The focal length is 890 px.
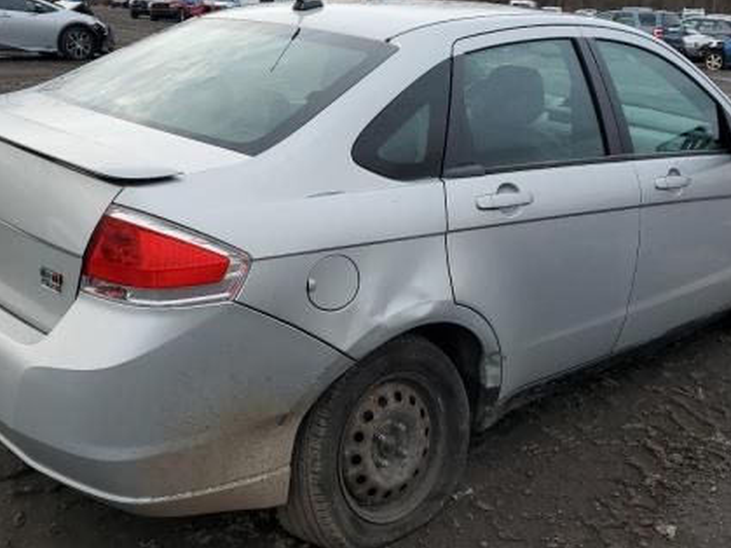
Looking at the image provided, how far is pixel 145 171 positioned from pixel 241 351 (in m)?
0.52

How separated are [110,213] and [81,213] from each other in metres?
0.10

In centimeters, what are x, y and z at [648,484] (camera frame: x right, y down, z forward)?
(102, 76, 324)

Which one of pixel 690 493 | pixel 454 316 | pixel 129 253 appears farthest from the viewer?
pixel 690 493

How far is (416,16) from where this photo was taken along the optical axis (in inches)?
120

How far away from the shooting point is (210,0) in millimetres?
40888

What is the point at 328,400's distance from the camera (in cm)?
247

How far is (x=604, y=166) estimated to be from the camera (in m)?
3.24

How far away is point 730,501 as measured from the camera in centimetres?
316

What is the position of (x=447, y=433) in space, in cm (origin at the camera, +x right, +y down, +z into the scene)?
(27, 52, 291)

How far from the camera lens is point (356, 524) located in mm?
2685

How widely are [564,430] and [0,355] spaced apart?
219 cm

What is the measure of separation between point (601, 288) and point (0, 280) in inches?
80.5

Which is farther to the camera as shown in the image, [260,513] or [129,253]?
[260,513]

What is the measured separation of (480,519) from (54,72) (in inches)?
570

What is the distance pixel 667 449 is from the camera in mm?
3488

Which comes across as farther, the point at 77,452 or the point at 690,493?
the point at 690,493

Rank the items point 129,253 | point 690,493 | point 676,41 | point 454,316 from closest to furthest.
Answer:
point 129,253, point 454,316, point 690,493, point 676,41

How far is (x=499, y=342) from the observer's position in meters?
2.90

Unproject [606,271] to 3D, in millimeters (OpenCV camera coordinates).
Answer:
(883, -10, 3256)

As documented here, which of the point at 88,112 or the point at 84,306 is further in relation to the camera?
the point at 88,112

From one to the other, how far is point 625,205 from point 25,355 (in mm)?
2135

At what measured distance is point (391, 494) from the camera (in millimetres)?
2803
